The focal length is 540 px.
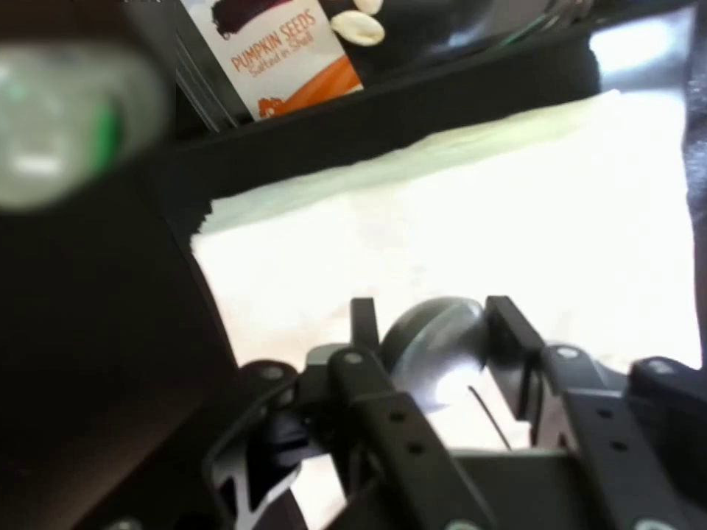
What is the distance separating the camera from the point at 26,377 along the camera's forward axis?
320 millimetres

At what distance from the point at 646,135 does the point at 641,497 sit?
0.14 meters

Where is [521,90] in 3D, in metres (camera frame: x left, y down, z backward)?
(-0.065, -0.068, -0.213)

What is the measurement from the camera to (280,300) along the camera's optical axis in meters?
0.20

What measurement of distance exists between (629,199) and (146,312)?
24.4 centimetres

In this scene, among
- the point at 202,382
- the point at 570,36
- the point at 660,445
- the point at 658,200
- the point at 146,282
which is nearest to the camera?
the point at 660,445

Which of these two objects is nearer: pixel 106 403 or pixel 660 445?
pixel 660 445

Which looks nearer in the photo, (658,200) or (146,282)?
(658,200)

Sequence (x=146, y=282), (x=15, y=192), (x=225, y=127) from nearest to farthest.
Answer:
(x=15, y=192), (x=225, y=127), (x=146, y=282)

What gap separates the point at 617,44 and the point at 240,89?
15.5cm

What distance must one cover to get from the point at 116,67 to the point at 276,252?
94 millimetres

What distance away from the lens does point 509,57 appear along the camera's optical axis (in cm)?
20.9

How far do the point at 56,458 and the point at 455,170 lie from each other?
324 millimetres

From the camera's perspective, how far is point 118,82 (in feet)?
0.64

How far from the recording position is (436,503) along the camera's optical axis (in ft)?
0.24

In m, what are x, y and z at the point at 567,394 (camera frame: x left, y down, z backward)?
(-0.041, 0.025, -0.106)

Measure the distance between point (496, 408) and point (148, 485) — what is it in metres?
0.17

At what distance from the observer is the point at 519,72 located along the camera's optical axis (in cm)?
21.0

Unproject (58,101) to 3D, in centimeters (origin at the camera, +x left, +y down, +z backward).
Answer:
(9.1, -5.0, -16.3)

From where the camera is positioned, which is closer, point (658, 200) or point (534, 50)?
point (658, 200)

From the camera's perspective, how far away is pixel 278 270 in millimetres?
192

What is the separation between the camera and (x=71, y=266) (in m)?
0.29

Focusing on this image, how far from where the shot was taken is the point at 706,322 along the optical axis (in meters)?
0.30
